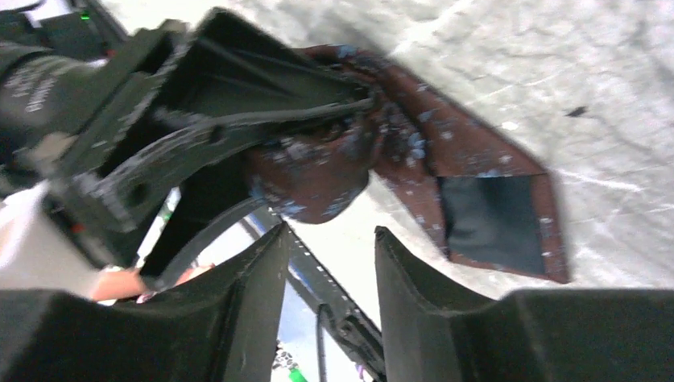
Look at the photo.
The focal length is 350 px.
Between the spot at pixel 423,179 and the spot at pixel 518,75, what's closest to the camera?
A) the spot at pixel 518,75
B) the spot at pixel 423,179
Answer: A
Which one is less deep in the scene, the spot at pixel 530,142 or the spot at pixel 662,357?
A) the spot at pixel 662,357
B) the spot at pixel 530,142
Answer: A
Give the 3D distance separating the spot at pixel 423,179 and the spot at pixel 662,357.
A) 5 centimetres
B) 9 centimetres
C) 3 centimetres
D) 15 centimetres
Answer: D
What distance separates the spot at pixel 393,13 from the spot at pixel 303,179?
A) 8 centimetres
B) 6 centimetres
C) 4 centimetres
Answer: A
